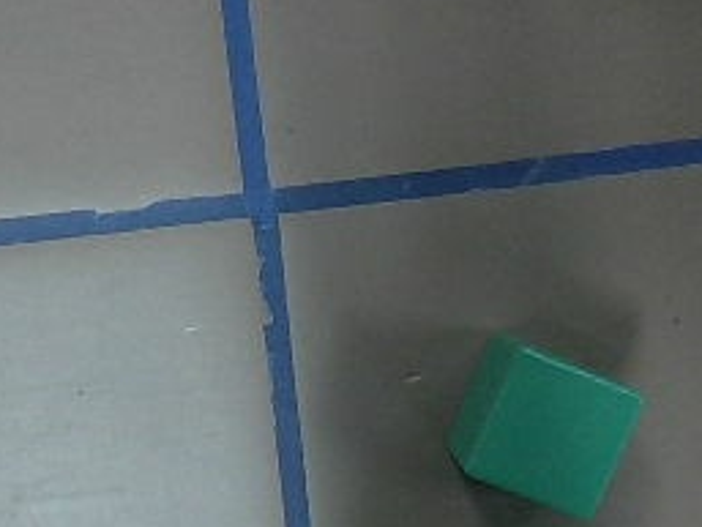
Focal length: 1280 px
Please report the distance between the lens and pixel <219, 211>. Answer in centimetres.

The camera is 48.1 cm from pixel <219, 211>.

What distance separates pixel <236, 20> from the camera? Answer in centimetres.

I'd estimate 47.4 cm.

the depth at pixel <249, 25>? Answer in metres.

It's roughly 0.475 m from the lens.

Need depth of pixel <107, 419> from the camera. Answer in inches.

About 19.1 in from the camera.

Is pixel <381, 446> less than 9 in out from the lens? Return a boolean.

False

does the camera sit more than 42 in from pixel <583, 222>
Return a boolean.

False

